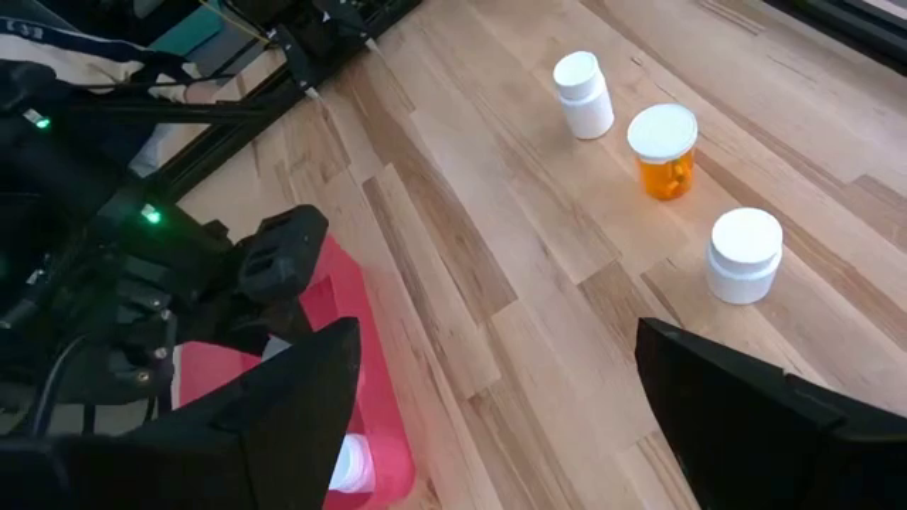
Which lateral side of the fingertips, as seen in the photo, is the white bottle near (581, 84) on?
Right.
Which lateral direction increases the gripper's distance from the white cap near (662, 132)?
Left.
